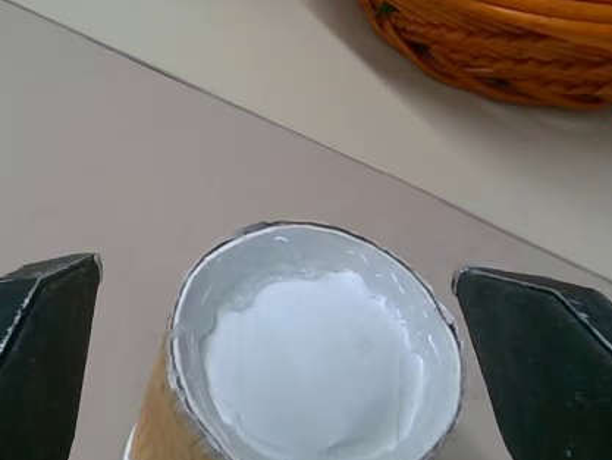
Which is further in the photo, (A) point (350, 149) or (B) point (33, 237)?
(A) point (350, 149)

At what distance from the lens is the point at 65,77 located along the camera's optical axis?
24.4 cm

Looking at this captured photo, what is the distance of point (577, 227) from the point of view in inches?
9.85

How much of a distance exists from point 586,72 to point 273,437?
0.753ft

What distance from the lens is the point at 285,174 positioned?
0.23 meters

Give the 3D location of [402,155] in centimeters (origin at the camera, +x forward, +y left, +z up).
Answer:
(25.5, -4.1, 3.2)

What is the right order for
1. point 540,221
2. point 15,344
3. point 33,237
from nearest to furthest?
point 15,344 < point 33,237 < point 540,221

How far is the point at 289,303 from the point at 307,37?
0.22 metres

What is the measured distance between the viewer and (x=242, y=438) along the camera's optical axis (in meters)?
0.09

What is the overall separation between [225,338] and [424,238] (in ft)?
0.45

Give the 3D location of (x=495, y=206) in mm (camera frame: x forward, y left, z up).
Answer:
(247, -77, 9)

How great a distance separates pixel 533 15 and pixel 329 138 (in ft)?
0.29

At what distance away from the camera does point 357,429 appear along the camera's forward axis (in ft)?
0.32

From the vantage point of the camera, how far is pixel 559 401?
7.7cm

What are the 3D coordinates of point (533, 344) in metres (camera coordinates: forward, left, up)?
(0.084, -0.031, -0.016)

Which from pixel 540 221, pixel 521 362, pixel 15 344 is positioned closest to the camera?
pixel 15 344

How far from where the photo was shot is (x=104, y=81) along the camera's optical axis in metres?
0.25

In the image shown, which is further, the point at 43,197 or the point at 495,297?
the point at 43,197

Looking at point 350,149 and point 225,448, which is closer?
point 225,448

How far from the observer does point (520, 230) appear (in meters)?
0.24

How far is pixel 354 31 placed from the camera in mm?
308

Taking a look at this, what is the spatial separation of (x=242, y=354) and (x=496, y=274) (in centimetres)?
4.5

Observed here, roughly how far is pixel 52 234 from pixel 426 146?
6.32 inches
